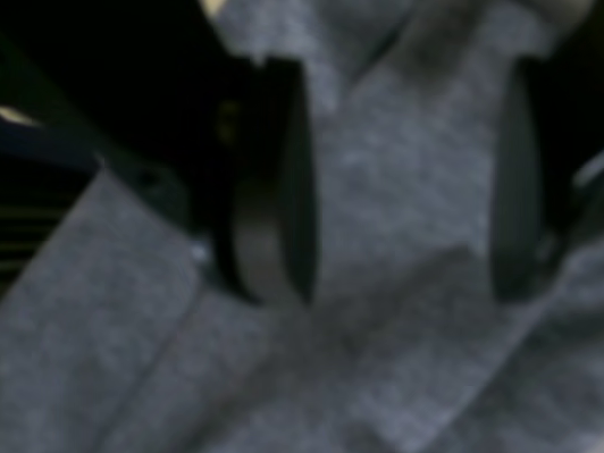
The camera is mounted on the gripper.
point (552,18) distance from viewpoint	0.16 m
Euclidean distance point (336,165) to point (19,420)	0.15 m
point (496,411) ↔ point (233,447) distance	0.08 m
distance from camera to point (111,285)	0.22 m
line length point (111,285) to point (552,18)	0.17 m
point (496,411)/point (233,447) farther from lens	point (233,447)
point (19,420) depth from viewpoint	0.23 m
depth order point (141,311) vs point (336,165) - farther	point (141,311)
